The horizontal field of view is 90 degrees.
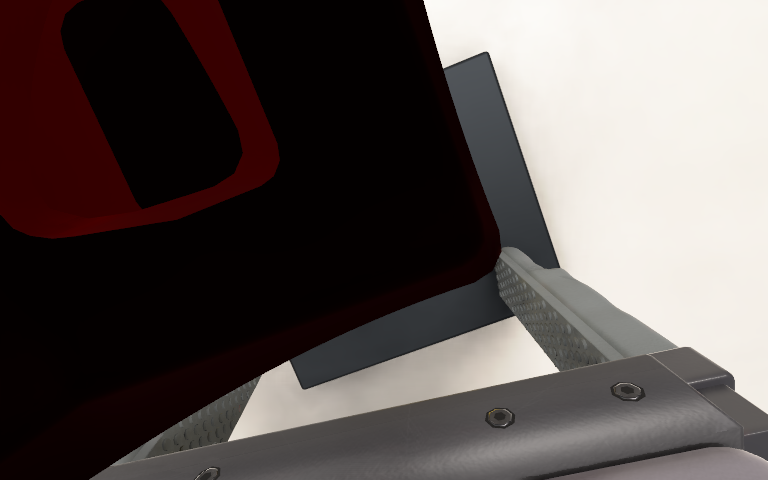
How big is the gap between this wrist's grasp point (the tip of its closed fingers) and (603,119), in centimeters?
13.7

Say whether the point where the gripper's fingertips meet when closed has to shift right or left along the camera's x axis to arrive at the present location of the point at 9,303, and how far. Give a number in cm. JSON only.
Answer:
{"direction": "left", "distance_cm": 2.3}

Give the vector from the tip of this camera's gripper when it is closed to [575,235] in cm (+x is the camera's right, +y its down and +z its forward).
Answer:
(9.7, -3.1, 1.0)

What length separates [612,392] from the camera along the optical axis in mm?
62

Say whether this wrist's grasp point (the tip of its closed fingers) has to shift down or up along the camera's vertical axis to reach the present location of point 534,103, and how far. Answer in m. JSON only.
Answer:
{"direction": "up", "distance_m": 0.094}

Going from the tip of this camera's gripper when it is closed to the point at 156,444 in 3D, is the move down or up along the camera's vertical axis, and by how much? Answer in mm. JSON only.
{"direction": "down", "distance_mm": 23}

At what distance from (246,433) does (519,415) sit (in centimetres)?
19.8

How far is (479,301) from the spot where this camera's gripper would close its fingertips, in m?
0.047

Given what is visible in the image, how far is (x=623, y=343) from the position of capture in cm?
9.0

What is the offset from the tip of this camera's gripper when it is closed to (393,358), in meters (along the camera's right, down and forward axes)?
(0.006, 0.030, 0.007)

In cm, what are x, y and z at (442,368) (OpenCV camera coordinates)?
(3.1, 6.9, 20.6)

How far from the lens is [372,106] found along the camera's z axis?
24 millimetres

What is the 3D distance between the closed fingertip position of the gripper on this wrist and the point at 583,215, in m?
0.109

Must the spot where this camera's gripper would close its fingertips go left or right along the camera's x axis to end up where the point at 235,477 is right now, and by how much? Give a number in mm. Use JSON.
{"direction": "left", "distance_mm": 23}

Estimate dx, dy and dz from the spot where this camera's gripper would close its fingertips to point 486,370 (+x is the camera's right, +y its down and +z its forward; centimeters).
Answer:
(5.6, 4.1, 2.2)

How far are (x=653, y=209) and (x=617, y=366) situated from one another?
6.21 inches

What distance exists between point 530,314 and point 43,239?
138mm

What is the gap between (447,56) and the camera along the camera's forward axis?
0.183 metres

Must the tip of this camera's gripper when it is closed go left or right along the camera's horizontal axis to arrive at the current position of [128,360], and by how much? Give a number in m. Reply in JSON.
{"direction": "left", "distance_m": 0.016}

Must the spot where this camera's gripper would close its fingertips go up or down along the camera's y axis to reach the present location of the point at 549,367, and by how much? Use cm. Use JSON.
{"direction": "down", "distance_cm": 3.9}
